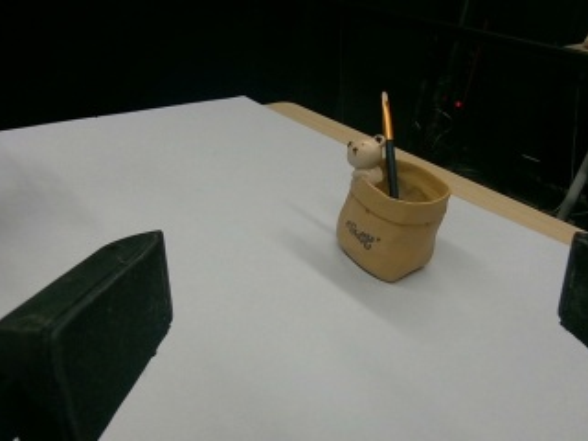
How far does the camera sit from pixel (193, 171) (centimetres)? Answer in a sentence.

Measured from the camera, pixel (193, 171) is 45.8 cm away.

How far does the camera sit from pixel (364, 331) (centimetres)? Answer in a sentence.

Relative to the camera, pixel (364, 331) sits at a depth of 27.4 cm.

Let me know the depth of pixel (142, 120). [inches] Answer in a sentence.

Seen from the camera, pixel (142, 120) lies at a depth of 22.5 in.

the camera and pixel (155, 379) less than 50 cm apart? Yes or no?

yes

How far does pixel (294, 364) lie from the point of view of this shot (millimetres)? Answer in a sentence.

From the viewpoint of this photo, pixel (294, 364) is 249 mm away.

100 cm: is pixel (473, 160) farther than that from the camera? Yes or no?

yes

